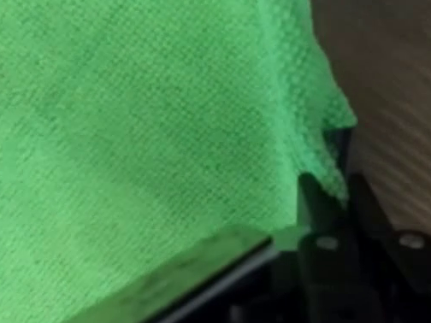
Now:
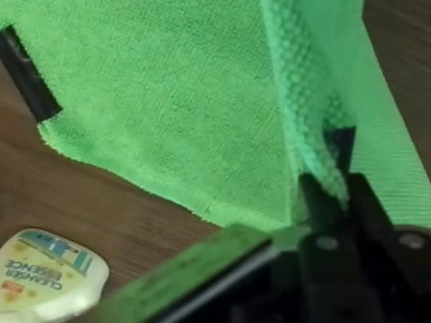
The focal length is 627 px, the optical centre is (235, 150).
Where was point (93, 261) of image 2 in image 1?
out of view
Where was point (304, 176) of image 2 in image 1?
on the gripper
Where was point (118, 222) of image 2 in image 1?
out of view
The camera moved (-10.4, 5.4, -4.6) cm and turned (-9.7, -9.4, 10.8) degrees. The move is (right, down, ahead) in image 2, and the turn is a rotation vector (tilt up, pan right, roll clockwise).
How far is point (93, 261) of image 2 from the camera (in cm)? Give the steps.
Same point in image 1: out of view, so can't triangulate
Estimated depth ~ 36.3 cm
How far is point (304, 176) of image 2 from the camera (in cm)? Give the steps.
Same point in image 1: it moves with the camera, so can't triangulate
Estimated depth ~ 16.7 cm
